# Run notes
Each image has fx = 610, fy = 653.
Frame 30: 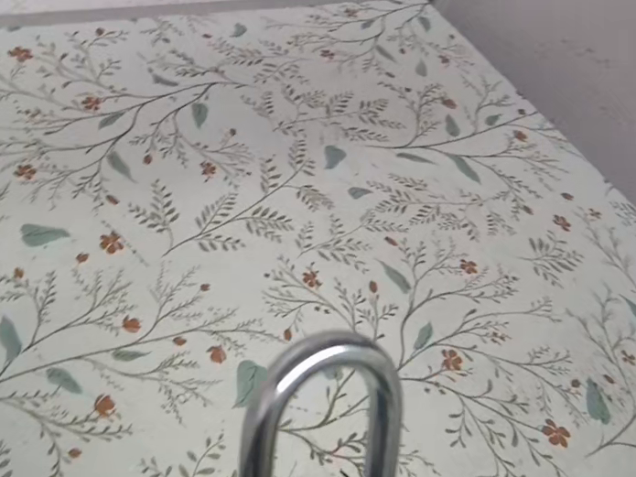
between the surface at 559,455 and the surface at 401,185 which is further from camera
The surface at 401,185 is more distant.
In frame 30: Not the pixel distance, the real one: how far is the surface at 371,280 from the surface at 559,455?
About 6.2 inches, straight-line.
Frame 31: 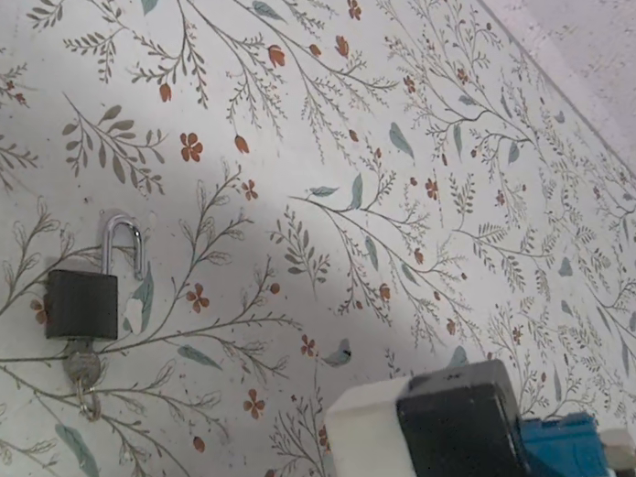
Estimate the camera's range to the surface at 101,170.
Approximately 11.4 inches.
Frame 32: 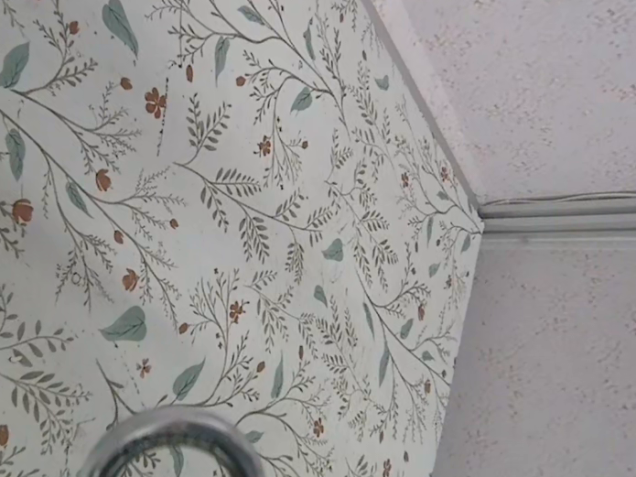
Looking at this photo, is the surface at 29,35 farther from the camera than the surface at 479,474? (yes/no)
no
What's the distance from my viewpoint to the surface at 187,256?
Estimated at 14.9 inches.
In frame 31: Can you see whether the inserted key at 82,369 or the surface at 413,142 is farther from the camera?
The surface at 413,142.
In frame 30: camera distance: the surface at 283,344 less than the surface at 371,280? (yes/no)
yes
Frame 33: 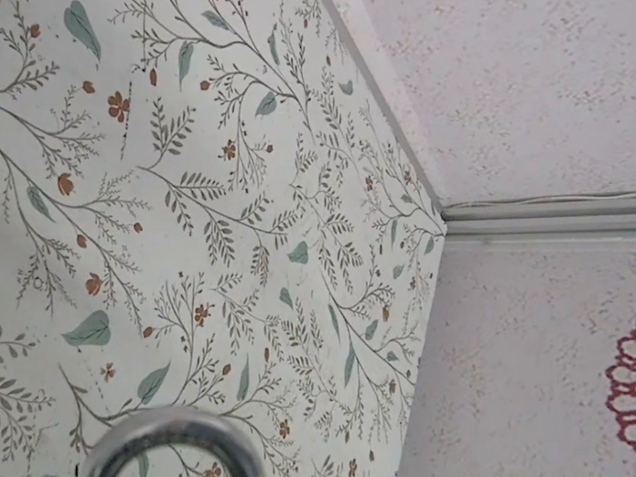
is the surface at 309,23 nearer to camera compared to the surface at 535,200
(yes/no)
yes
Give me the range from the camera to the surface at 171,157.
It's about 15.4 inches away.
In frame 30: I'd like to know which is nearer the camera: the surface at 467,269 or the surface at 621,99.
The surface at 467,269, I think.
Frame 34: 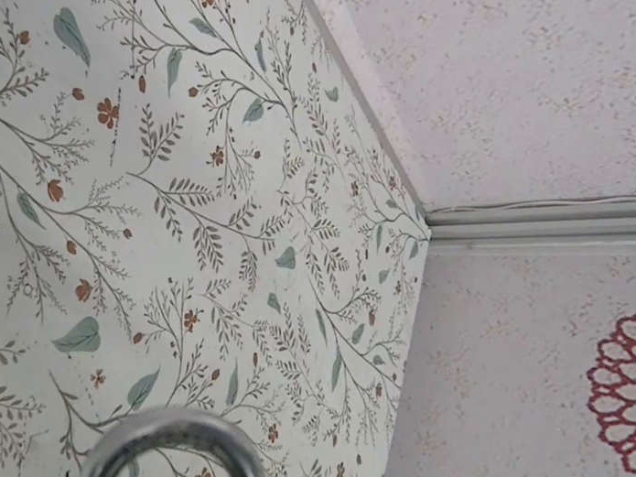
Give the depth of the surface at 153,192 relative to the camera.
15.1 inches or so.
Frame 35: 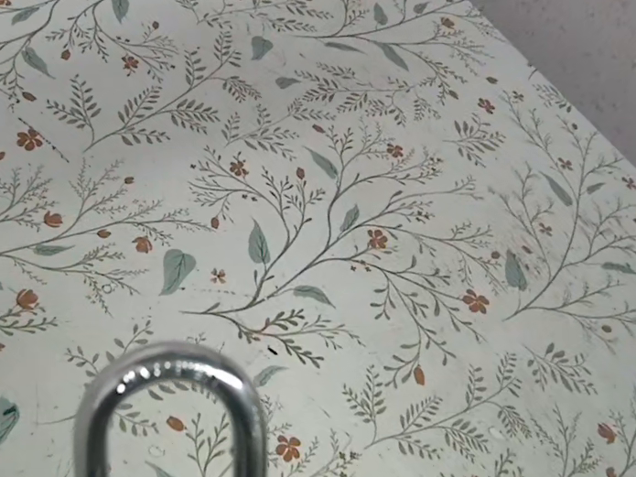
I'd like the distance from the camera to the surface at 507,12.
Roughly 28.4 inches from the viewpoint.
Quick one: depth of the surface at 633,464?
Maybe 17.0 inches.
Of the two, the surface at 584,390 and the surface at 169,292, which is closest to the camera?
The closer one is the surface at 169,292.
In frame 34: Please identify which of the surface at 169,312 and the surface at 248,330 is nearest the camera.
Should be the surface at 169,312.
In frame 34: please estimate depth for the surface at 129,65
That's 14.5 inches.
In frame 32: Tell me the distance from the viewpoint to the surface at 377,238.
It's 23.0 inches away.
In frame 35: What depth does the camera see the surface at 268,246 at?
Estimated at 15.8 inches.
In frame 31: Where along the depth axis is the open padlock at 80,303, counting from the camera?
It's about 10.0 inches away.
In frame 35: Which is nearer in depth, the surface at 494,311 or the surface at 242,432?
The surface at 242,432, I think.
